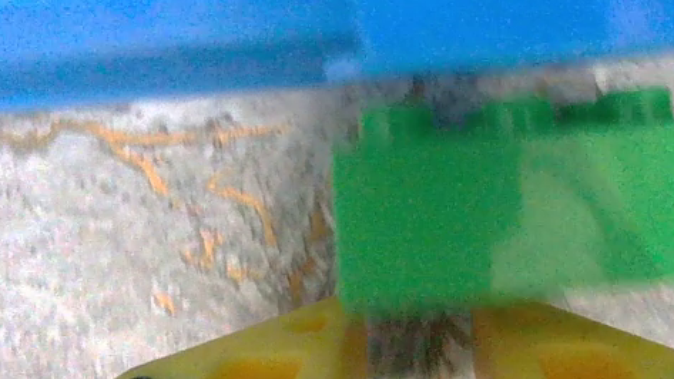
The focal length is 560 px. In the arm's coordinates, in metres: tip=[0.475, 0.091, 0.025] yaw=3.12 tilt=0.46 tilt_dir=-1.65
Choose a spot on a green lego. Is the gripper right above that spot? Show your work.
Green lego: pixel (537, 200)
Going straight down, the gripper lands at: (420, 310)
Gap right in the picture ≈ 0.012 m
Gap up in the picture ≈ 0.024 m
Picture right, in the arm's axes = (cos(yaw), sin(yaw)) = (cos(3.12), sin(3.12)) = (-1.000, 0.022)
Picture up, in the arm's axes = (-sin(yaw), cos(yaw)) = (-0.022, -1.000)
Move = gap right × picture right + gap up × picture up = 0.012 × (-1.000, 0.022) + 0.024 × (-0.022, -1.000) = (-0.013, -0.024) m
Target = tip + move = (0.475, 0.091) + (-0.013, -0.024) = (0.462, 0.067) m
Length of the move = √((-0.013)² + (-0.024)²) = 0.027 m
Lined up (within 0.02 m)? 0.027 ≥ 0.02, so no
